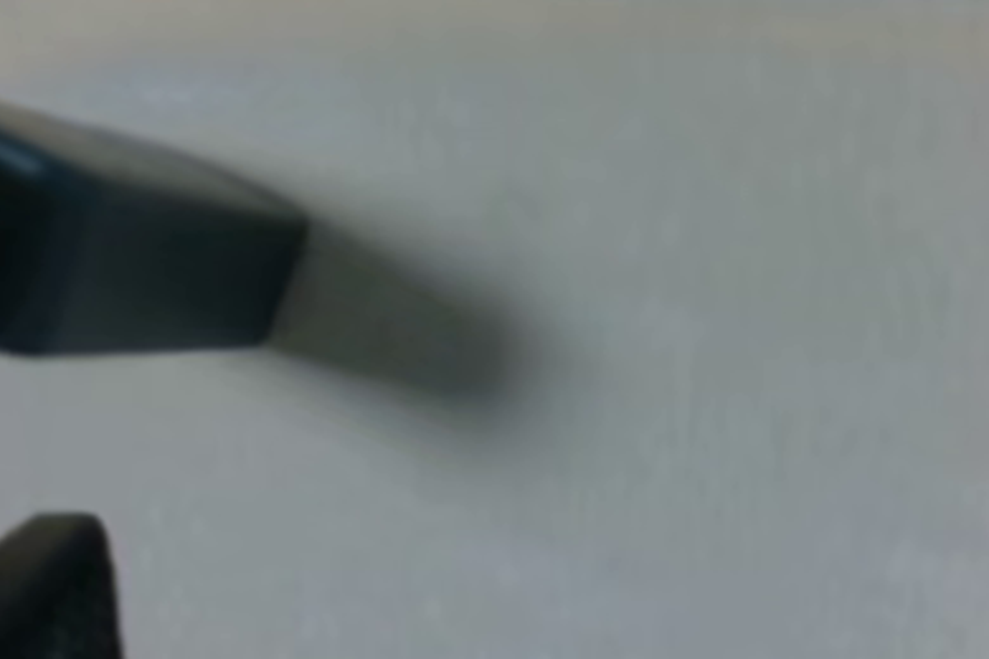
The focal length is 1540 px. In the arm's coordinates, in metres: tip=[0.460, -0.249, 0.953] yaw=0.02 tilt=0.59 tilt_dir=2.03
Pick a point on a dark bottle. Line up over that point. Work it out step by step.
Dark bottle: at (24, 231)
Going straight down, the gripper lands at: (875, 476)
Error right in the picture ≈ -0.131 m
Error up in the picture ≈ 0.044 m
Picture right, in the arm's axes = (cos(yaw), sin(yaw)) = (cos(0.02), sin(0.02)) = (1.000, 0.020)
Picture up, in the arm's axes = (-sin(yaw), cos(yaw)) = (-0.020, 1.000)
Move = error right × picture right + error up × picture up = -0.131 × (1.000, 0.020) + 0.044 × (-0.020, 1.000) = (-0.132, 0.041) m
Goal = tip + move = (0.460, -0.249) + (-0.132, 0.041) = (0.328, -0.208) m
Distance to move = √((-0.132)² + 0.041²) = 0.138 m
Already lined up (within 0.02 m)? 0.138 ≥ 0.02, so no
